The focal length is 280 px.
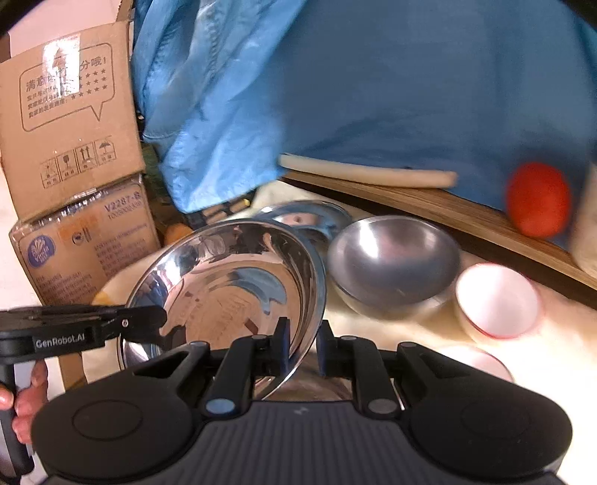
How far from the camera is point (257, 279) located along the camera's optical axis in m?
0.18

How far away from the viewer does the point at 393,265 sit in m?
0.27

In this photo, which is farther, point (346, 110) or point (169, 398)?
point (346, 110)

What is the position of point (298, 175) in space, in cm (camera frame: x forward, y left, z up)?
(37.5, 0.6, 11.8)

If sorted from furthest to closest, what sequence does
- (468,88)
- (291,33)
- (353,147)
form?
(353,147) > (291,33) > (468,88)

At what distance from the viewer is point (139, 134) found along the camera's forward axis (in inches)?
10.15

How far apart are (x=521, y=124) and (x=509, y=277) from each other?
147 mm

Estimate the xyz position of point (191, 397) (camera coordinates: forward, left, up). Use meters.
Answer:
(0.065, 0.031, -0.037)

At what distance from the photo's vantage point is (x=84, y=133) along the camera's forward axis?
0.20 metres

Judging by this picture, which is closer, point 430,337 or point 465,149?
point 430,337

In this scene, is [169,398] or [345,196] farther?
[345,196]

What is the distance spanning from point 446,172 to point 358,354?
25.7 centimetres

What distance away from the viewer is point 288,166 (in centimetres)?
37.3

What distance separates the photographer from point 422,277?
238mm

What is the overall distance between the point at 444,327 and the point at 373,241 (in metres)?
0.11

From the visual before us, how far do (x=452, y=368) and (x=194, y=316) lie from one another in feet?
0.50

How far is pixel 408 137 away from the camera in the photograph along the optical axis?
29.7 centimetres

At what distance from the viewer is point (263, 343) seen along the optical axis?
0.10 metres

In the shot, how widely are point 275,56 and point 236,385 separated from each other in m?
0.35

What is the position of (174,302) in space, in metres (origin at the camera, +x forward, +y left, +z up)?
(0.177, 0.089, -0.030)

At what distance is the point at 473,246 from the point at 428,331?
0.11 m

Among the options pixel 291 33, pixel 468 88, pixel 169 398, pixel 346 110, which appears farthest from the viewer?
pixel 346 110

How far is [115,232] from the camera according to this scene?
0.995 ft
